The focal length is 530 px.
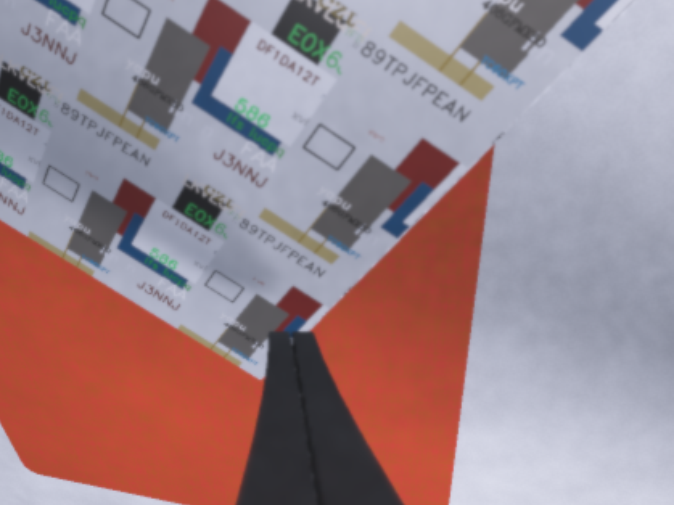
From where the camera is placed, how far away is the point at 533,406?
0.23 meters

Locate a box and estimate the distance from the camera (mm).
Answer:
(195,28), 114 mm

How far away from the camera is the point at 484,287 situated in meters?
0.20

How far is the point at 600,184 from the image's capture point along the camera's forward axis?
0.17 meters

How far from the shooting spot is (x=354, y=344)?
0.23m

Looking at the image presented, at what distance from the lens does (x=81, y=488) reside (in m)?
0.34

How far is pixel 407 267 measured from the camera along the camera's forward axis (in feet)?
0.66

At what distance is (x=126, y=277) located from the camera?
0.16 m
